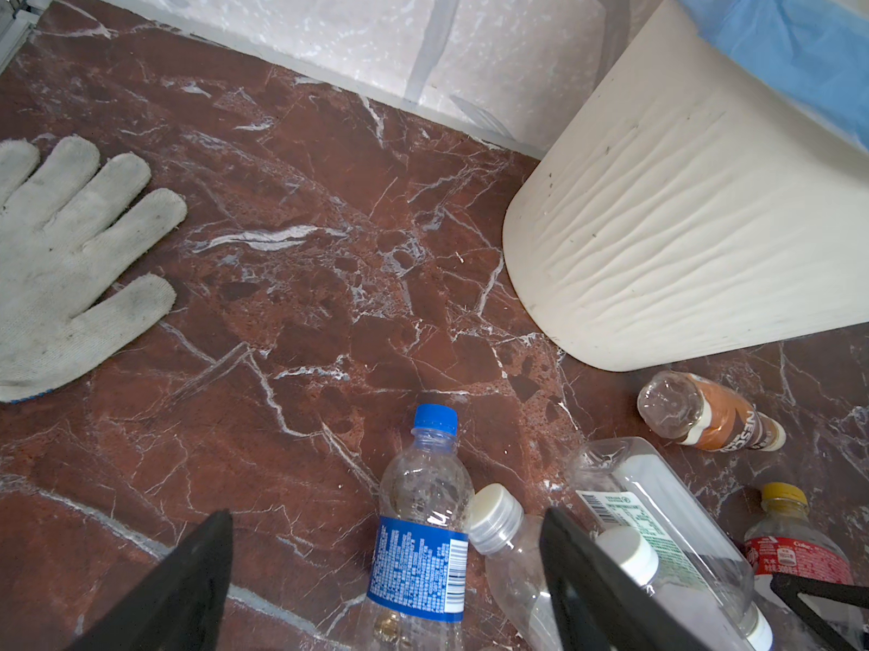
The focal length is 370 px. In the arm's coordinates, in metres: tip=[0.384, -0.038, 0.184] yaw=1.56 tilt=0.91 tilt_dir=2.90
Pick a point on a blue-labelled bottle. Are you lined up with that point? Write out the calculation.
Blue-labelled bottle: pixel (422, 529)
Where the gripper would land if lowered vertically: (308, 511)
Offset right in the picture ≈ 0.060 m
Offset up in the picture ≈ -0.008 m
Picture right, in the arm's axes = (cos(yaw), sin(yaw)) = (cos(1.56), sin(1.56)) = (0.011, 1.000)
Picture up, in the arm's axes = (-sin(yaw), cos(yaw)) = (-1.000, 0.011)
Move = offset right * picture right + offset up * picture up = 0.060 * (0.011, 1.000) + (-0.008) * (-1.000, 0.011) = (0.009, 0.060) m
Target = tip + move = (0.384, -0.038) + (0.009, 0.060) = (0.393, 0.022) m
Distance to move = sqrt(0.009^2 + 0.060^2) = 0.061 m
Lined up (within 0.02 m)? 0.061 >= 0.02, so no
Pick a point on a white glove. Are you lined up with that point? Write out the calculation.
White glove: pixel (8, 282)
Where the gripper would land if lowered vertically: (308, 511)
Offset right in the picture ≈ -0.198 m
Offset up in the picture ≈ 0.126 m
Picture right, in the arm's axes = (cos(yaw), sin(yaw)) = (cos(1.56), sin(1.56)) = (0.011, 1.000)
Picture up, in the arm's axes = (-sin(yaw), cos(yaw)) = (-1.000, 0.011)
Move = offset right * picture right + offset up * picture up = -0.198 * (0.011, 1.000) + 0.126 * (-1.000, 0.011) = (-0.128, -0.197) m
Target = tip + move = (0.384, -0.038) + (-0.128, -0.197) = (0.256, -0.235) m
Distance to move = sqrt((-0.128)^2 + (-0.197)^2) = 0.235 m
Lined up (within 0.02 m)? 0.235 >= 0.02, so no
